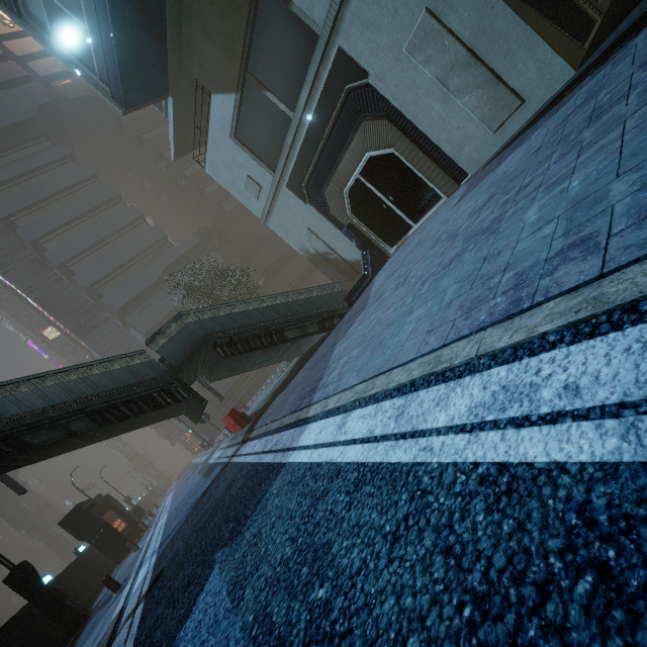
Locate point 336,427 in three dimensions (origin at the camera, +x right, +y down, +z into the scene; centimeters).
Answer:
(15, 122, 380)

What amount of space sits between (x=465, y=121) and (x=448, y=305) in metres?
8.72

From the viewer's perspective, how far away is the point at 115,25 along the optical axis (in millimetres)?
10625

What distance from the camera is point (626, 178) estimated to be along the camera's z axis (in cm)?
225

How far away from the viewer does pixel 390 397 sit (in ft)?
10.4

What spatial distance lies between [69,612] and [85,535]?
700cm

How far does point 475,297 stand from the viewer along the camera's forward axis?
296cm

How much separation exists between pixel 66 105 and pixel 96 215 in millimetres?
14309

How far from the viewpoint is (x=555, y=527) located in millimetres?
1104

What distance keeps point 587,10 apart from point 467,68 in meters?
6.61

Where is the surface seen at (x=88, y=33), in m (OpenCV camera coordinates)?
(-8.45, -10.41, 11.62)

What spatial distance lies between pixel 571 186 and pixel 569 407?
2548mm

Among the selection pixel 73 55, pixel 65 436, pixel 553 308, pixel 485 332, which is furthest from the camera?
pixel 73 55

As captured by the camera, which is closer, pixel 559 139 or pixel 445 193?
pixel 559 139

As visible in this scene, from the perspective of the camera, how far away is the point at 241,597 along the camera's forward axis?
8.82 ft

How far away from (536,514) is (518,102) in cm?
1063

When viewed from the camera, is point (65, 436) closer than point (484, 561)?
No

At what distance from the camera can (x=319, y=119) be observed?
39.0 ft

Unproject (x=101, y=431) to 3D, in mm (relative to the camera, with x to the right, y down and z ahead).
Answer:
(-6790, 3294, 9898)

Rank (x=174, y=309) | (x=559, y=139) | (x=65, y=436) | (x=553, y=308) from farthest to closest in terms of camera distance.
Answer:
(x=174, y=309) → (x=65, y=436) → (x=559, y=139) → (x=553, y=308)

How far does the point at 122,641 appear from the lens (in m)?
4.96

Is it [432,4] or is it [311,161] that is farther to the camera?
[311,161]

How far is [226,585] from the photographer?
3125 mm
